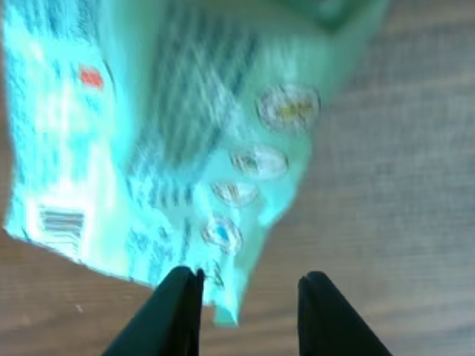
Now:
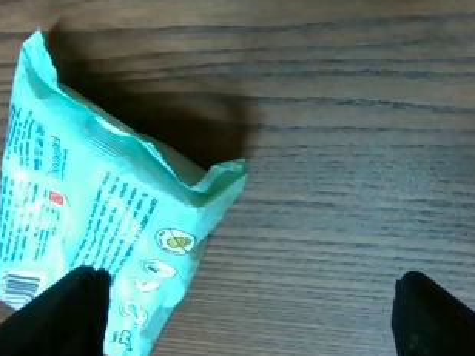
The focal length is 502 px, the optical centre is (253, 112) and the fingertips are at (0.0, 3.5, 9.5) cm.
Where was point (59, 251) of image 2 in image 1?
[107, 163]
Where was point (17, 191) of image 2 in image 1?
[32, 76]
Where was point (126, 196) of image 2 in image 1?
[206, 42]
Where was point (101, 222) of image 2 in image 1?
[167, 97]
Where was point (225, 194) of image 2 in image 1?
[366, 16]
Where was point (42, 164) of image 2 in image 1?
[61, 19]
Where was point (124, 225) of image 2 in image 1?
[205, 94]
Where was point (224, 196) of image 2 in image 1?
[364, 19]
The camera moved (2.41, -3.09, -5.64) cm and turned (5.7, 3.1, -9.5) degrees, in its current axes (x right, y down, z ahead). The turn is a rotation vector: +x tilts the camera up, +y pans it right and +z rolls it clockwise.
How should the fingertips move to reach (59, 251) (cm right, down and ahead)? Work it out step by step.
Match in image 1: (107, 163)
Lens distortion: small
With the camera's turn undone = (107, 163) rotated by (-5.7, -3.1, 9.5) degrees = (64, 187)
Shift in y = 187 − 251 = -64 px
Pixels from centre = 187 − 112 = 75 px
Depth = (focal length × move down − pixels from centre × move ahead) ÷ shift = (502 × (-3.09) − 75 × (-5.64)) ÷ (-64) = (-1551.18 − (-423)) ÷ (-64) = -1128.18 ÷ (-64) = 17.6 cm
Right of the camera = (x − centre x) × depth ÷ focal length = (59 − 253) × 17.6 ÷ 502 = -6.8 cm
Down from the camera = (y − centre y) × depth ÷ focal length = (251 − 112) × 17.6 ÷ 502 = 4.9 cm
Offset = (right, down, depth) − fingertips = (-6.8, 4.9, 17.6) − (0.0, 3.5, 9.5) = (-6.8, 1.4, 8.1) cm
Between the fingers? no
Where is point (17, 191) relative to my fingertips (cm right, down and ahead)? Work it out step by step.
Match in image 1: (32, 76)
Lens distortion: small
With the camera's turn undone = (32, 76) rotated by (-5.7, -3.1, 9.5) degrees = (5, 87)
Shift in y = 87 − 191 = -104 px
Pixels from centre = 87 − 112 = -25 px
Depth = (focal length × move down − pixels from centre × move ahead) ÷ shift = (502 × (-3.09) − (-25) × (-5.64)) ÷ (-104) = (-1551.18 − 141) ÷ (-104) = -1692.18 ÷ (-104) = 16.3 cm
Right of the camera = (x − centre x) × depth ÷ focal length = (17 − 253) × 16.3 ÷ 502 = -7.7 cm
Down from the camera = (y − centre y) × depth ÷ focal length = (191 − 112) × 16.3 ÷ 502 = 2.6 cm
Offset = (right, down, depth) − fingertips = (-7.7, 2.6, 16.3) − (0.0, 3.5, 9.5) = (-7.7, -0.9, 6.8) cm
Between the fingers? no
